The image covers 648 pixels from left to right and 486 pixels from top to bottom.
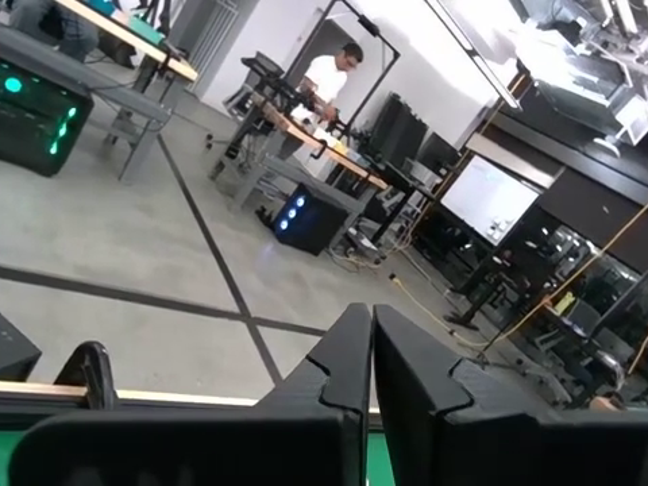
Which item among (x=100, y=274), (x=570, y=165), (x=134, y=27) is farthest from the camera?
(x=570, y=165)

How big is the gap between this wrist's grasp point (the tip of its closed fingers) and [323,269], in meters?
3.388

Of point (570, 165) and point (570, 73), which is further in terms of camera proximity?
point (570, 165)

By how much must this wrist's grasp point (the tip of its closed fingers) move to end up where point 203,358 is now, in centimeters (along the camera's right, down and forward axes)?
(-50.1, 44.8, 166.3)

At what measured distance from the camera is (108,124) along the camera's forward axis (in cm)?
282.2

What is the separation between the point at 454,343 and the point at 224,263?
2272mm

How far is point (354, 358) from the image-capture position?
75 millimetres

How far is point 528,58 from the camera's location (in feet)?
14.321

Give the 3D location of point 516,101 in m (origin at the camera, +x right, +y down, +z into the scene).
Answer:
(2.172, -1.593, 4.898)

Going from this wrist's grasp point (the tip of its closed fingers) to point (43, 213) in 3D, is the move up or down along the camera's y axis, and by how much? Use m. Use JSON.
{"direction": "up", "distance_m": 0.147}

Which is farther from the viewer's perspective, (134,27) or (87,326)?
(134,27)

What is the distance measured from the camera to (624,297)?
393.4 centimetres

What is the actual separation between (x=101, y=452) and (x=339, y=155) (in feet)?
10.943

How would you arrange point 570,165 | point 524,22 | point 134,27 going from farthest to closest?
point 570,165 > point 524,22 > point 134,27

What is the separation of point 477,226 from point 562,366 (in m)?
1.650

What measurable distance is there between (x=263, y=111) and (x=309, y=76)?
0.452 metres

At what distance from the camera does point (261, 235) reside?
129.40 inches

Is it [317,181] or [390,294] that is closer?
[317,181]

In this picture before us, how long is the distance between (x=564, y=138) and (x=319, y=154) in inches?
128.57

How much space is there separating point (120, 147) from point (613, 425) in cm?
340.2

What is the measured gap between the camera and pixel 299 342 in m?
2.336

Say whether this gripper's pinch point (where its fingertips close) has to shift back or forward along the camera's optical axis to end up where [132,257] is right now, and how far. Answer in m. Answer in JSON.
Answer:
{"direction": "forward", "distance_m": 1.946}

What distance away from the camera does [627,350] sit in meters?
3.513

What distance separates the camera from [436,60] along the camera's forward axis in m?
4.689

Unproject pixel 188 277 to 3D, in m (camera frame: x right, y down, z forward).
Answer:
(-0.678, 0.172, 2.194)

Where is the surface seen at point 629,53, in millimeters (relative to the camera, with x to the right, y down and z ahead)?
(2390, -1484, 3365)

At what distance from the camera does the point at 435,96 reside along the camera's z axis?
491.8 centimetres
